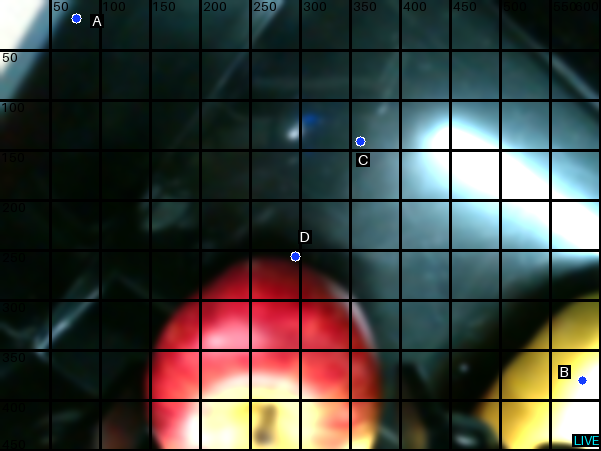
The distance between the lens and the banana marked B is 157 mm.
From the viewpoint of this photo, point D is 181 mm away.
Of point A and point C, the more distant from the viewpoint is point C.
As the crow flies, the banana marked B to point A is 179 mm.
